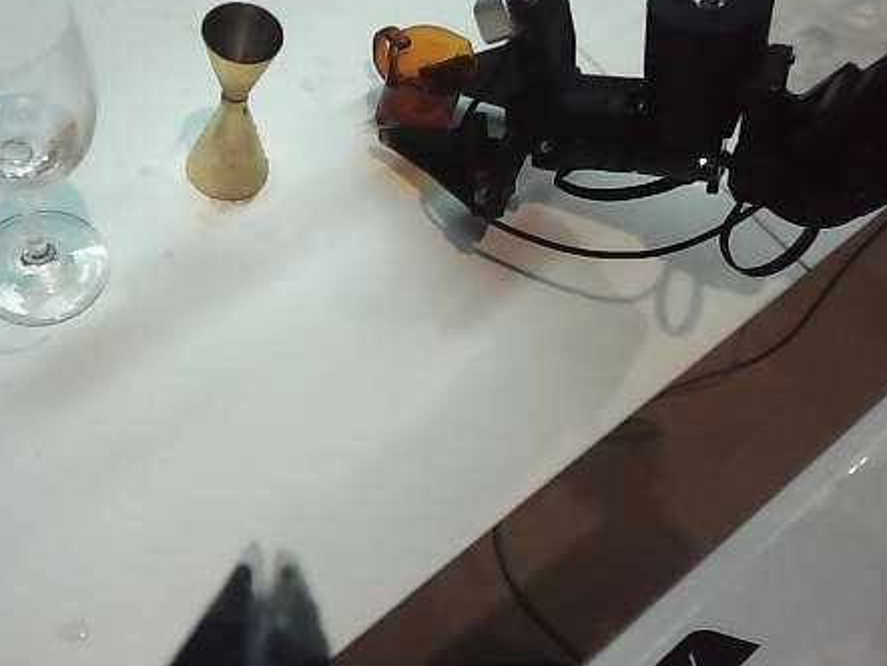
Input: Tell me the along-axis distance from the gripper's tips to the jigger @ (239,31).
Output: 40.9 cm
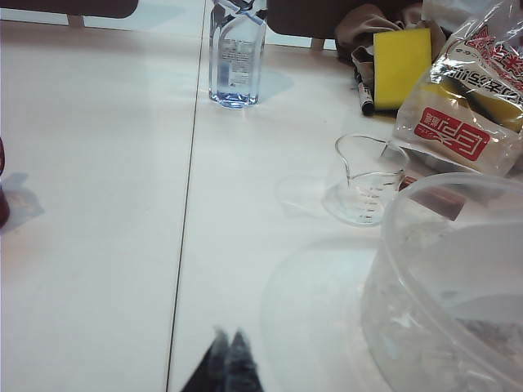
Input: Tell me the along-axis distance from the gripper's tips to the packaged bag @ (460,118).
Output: 27.0 cm
